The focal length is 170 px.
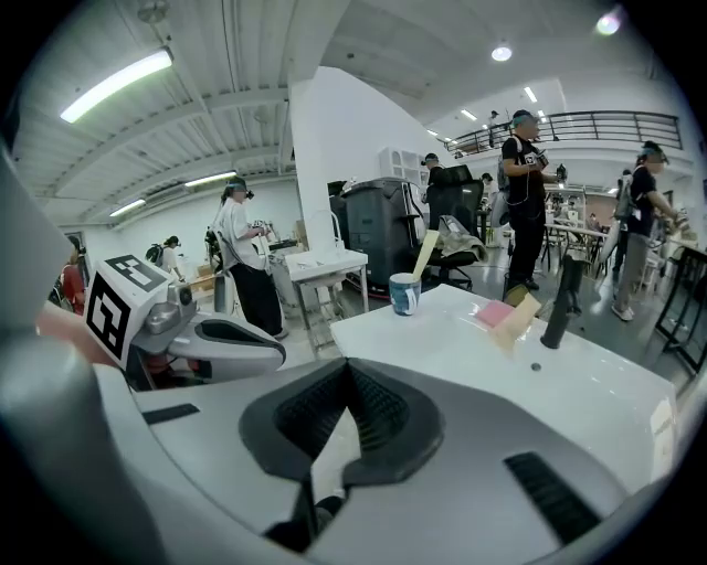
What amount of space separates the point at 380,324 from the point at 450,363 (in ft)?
0.580

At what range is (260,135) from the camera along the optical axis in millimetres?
2224

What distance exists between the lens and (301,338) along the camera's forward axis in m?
1.589

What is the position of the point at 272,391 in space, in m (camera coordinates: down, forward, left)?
(0.052, 0.065, 0.037)

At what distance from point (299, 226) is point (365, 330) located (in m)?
2.435

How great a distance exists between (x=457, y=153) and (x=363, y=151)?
5408 mm

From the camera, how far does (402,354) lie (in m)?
0.297

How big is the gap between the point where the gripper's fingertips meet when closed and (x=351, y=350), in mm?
243

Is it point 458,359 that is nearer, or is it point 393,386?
point 393,386

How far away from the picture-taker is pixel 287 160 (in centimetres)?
311.3

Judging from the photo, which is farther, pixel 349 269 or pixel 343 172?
pixel 343 172

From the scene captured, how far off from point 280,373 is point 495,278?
2216 mm

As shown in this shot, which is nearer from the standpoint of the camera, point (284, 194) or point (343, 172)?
point (343, 172)

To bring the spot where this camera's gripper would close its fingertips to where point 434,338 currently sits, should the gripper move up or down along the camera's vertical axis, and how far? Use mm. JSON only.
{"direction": "down", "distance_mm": 71}

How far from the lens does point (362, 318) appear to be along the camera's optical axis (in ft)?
1.380

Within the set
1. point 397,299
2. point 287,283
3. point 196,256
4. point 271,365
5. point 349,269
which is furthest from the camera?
point 196,256

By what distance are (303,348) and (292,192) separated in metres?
4.052

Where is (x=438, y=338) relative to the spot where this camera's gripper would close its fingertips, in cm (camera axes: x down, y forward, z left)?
(7.1, 21.0, -18.7)

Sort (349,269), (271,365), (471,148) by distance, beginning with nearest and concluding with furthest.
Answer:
1. (271,365)
2. (349,269)
3. (471,148)

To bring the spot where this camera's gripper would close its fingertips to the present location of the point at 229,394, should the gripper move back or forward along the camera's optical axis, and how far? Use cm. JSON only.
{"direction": "back", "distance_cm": 5.0}

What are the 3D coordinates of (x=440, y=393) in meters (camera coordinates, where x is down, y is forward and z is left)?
(0.052, 0.063, -0.040)

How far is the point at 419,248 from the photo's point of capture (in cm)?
130.0

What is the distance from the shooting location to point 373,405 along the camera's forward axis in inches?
3.05

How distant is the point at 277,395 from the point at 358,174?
9.354ft

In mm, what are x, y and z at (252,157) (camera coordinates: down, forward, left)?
(-2471, 2646, 2010)

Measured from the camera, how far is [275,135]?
235.7 centimetres

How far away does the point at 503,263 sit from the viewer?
196.2cm
